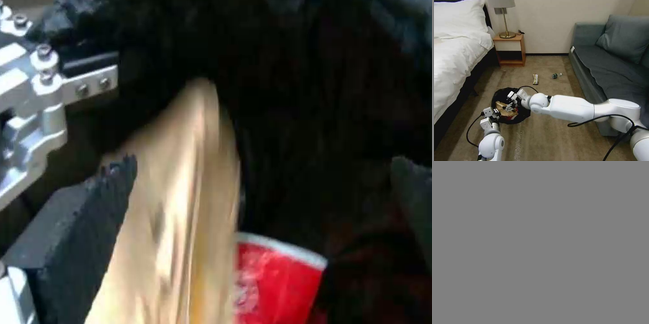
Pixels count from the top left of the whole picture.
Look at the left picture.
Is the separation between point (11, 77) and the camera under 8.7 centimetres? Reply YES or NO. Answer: NO
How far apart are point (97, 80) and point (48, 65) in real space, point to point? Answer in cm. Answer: around 2.4 centimetres
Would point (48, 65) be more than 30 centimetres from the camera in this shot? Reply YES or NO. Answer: NO
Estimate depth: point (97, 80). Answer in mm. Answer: around 155 millimetres
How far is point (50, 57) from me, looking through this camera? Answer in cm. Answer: around 13.6 centimetres
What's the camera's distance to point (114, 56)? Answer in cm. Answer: around 16.0 centimetres
